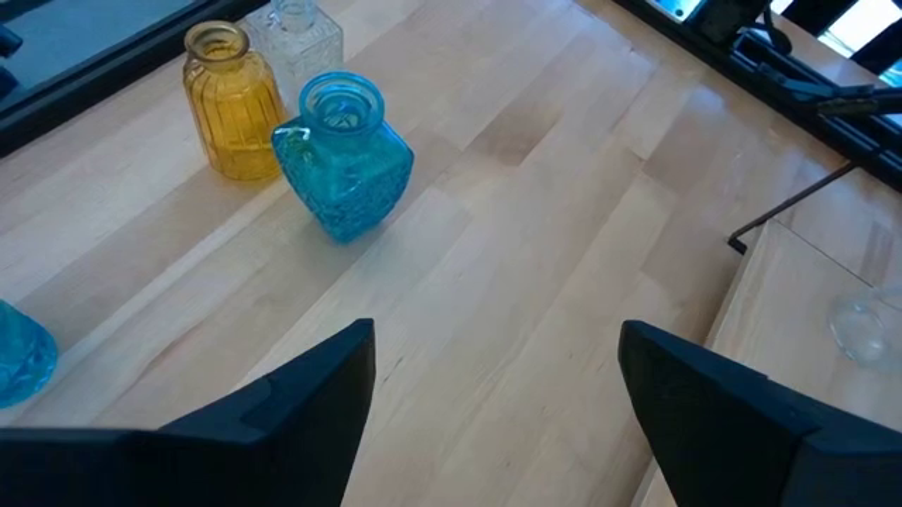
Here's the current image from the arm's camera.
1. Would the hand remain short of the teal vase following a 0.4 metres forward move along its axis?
no
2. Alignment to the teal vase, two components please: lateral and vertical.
left by 0.077 metres / up by 0.018 metres
